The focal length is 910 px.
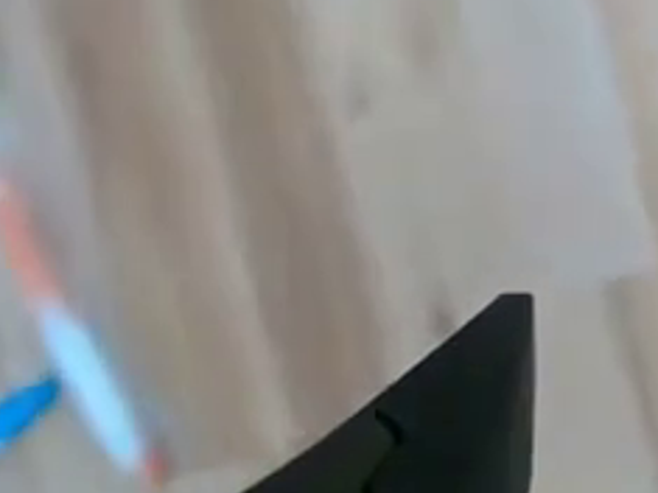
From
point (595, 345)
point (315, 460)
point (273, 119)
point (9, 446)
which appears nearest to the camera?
point (315, 460)

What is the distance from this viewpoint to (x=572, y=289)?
280mm

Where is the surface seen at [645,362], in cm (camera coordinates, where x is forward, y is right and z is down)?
(27.6, 9.9, 3.7)

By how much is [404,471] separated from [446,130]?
0.753 ft

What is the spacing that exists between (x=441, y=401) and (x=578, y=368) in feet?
0.72

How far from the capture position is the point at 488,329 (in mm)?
93

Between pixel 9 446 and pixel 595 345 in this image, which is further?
pixel 9 446

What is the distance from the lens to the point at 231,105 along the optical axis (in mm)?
306

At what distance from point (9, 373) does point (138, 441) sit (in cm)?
4.9

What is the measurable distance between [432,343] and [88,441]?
0.12m

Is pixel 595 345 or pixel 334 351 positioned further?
pixel 334 351

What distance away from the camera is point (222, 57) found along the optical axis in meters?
0.30

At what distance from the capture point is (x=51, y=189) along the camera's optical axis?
0.33 meters

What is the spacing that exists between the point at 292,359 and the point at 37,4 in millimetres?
142

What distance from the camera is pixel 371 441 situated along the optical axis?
0.233 ft

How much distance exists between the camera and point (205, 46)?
1.005 ft

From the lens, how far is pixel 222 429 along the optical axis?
318 mm

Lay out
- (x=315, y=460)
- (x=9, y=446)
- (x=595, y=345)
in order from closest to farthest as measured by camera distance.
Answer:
(x=315, y=460) < (x=595, y=345) < (x=9, y=446)

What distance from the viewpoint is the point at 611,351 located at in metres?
0.28

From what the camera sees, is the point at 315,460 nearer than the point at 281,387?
Yes

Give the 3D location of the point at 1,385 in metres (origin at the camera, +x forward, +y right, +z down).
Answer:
(0.338, -0.104, 0.045)

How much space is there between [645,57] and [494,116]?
0.167 ft

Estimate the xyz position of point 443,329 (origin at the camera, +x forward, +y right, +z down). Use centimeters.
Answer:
(29.4, 3.7, 2.6)
